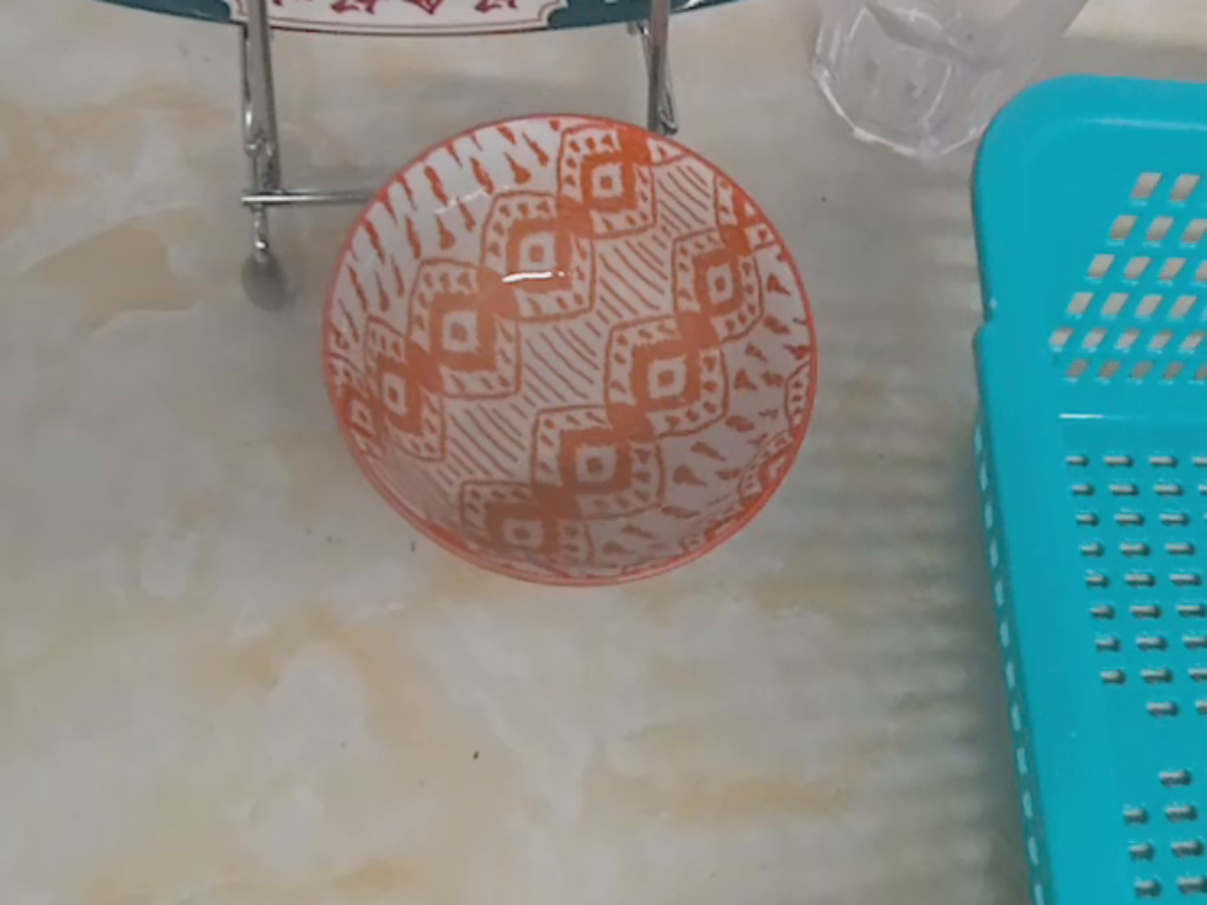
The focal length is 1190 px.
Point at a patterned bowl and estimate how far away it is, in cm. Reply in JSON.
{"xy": [567, 308], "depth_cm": 32.9}
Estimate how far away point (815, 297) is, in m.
0.363
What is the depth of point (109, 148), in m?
0.331
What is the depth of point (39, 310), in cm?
31.2
